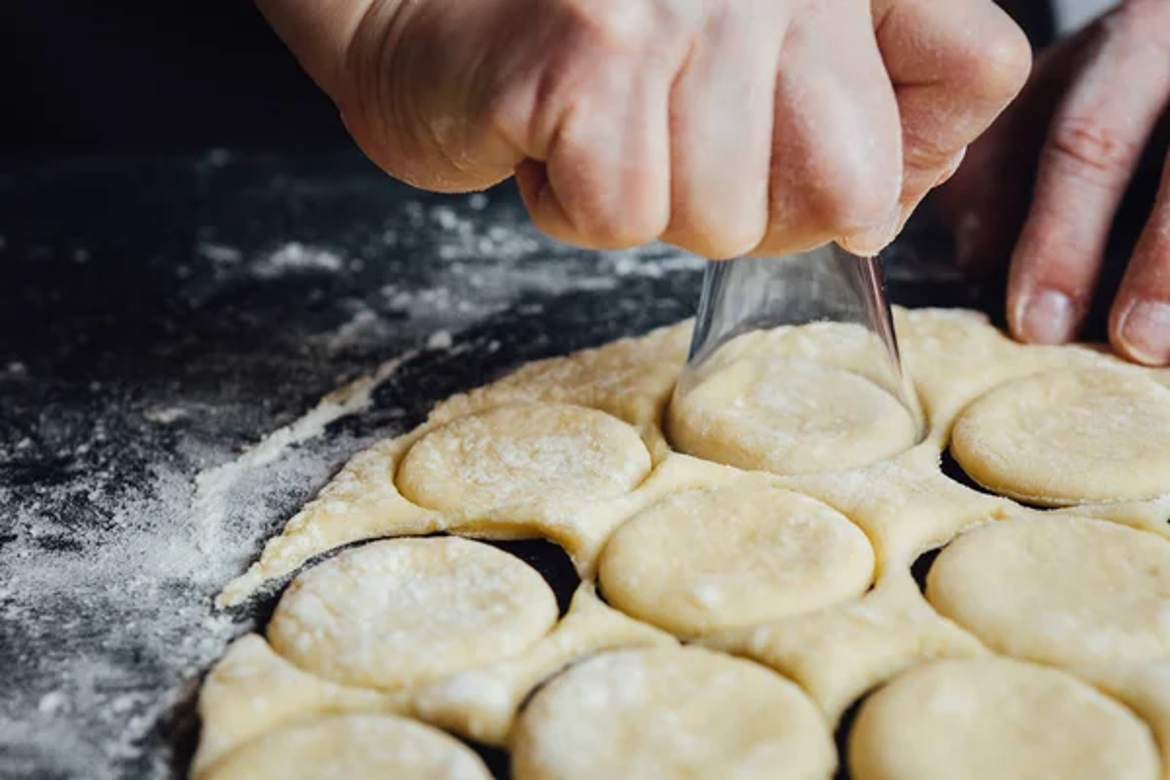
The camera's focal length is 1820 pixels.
Tell me the distance from the viewpoint to the pale yellow dough @ (410, 611). In inches, please. Digits only.

16.2

how long the pale yellow dough @ (410, 611) in real life
In inches, please. Digits only.

2.6

